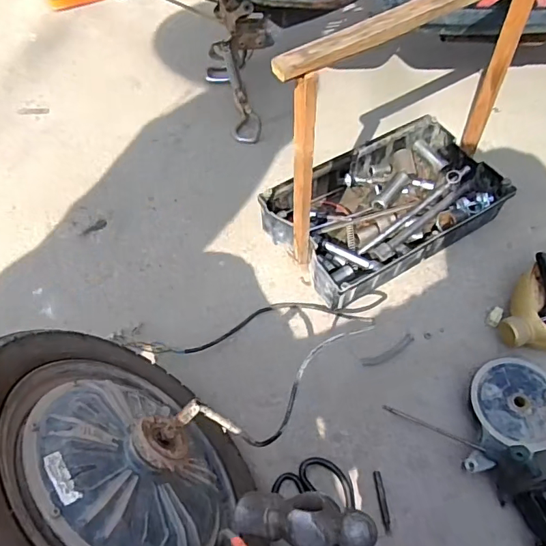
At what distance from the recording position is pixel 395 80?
3.221 ft

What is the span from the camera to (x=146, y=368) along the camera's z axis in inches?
22.93

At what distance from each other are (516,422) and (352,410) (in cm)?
20.9

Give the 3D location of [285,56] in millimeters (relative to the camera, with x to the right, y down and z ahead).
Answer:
(12, -210, 467)

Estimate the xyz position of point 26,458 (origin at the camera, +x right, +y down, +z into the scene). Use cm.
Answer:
(-19.4, 14.6, 36.9)

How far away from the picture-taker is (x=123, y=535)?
0.365m

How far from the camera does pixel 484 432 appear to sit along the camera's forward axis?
1.947ft

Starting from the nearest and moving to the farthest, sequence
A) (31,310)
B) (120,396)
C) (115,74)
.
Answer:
(120,396), (31,310), (115,74)

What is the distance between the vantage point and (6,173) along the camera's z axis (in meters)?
0.855

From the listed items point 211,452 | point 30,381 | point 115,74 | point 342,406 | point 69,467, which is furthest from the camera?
point 115,74

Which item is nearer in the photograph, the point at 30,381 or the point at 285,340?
the point at 30,381

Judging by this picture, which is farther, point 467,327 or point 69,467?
point 467,327

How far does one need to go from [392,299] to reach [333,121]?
0.397 m

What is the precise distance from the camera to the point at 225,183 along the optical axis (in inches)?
33.74

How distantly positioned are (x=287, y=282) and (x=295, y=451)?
0.852 feet

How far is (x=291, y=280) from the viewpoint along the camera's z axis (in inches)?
29.66

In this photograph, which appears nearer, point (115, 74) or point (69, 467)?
point (69, 467)

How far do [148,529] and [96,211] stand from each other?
1.862ft

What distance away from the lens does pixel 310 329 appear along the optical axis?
712 millimetres

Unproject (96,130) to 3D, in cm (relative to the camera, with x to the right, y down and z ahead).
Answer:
(-34.0, -27.5, 92.5)

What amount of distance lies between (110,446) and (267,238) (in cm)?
44.9

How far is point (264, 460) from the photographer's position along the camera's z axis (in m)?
0.596

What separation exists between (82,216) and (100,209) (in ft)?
0.105
